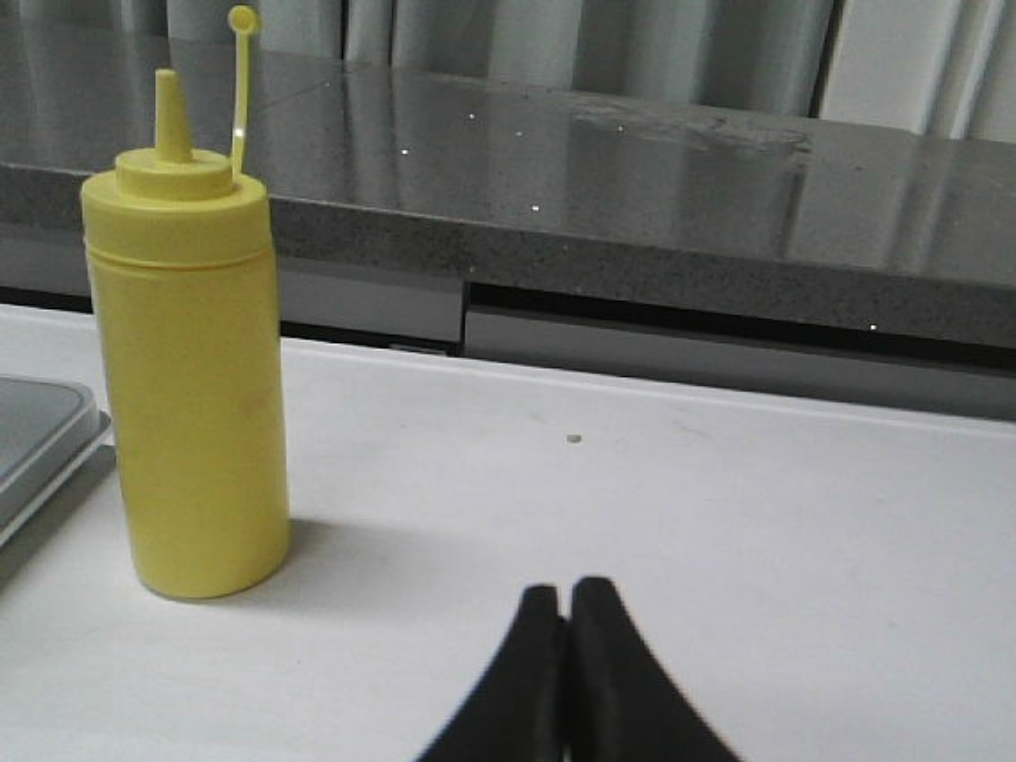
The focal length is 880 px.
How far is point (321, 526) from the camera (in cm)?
41.0
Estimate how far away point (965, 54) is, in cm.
104.1
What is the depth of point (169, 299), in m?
0.296
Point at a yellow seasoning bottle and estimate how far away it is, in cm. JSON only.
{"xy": [176, 224], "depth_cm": 28.7}
